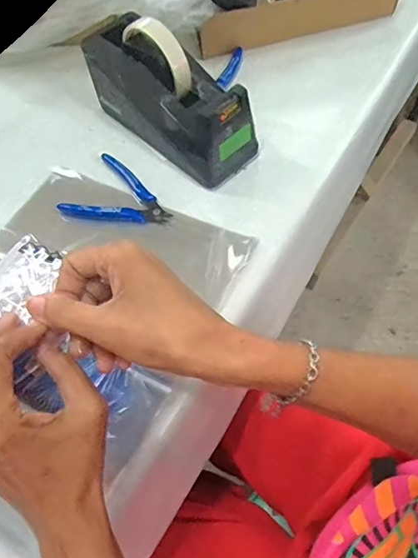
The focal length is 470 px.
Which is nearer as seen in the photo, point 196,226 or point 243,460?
point 196,226

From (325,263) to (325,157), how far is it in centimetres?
82.6

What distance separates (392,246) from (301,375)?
3.847ft

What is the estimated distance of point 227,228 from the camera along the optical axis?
0.479 meters

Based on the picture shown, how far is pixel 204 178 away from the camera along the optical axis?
511mm

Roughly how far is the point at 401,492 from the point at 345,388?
14.7 cm

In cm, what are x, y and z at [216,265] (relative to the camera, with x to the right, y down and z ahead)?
(0.8, -1.4, 46.6)

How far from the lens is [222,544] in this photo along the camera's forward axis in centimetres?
53.3

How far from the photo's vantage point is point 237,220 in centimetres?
48.6

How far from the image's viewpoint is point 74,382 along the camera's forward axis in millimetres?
285

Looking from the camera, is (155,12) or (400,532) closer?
(400,532)

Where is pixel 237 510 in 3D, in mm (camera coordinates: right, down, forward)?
(34, 278, 562)

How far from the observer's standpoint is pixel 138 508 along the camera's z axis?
403 millimetres

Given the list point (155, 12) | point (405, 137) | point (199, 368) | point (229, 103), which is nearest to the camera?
point (199, 368)

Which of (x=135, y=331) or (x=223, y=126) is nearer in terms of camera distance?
(x=135, y=331)

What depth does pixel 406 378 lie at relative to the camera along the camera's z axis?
0.971 feet

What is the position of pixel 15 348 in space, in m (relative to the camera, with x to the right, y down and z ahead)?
(-0.112, 0.040, 0.271)

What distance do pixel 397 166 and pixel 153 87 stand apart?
1.067 m

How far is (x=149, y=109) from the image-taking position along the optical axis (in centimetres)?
49.5

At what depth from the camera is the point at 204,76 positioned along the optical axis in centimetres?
49.0

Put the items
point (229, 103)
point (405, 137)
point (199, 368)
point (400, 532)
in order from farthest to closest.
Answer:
1. point (405, 137)
2. point (229, 103)
3. point (400, 532)
4. point (199, 368)

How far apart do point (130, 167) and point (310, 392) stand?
0.344 meters

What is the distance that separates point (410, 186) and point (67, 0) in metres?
1.147
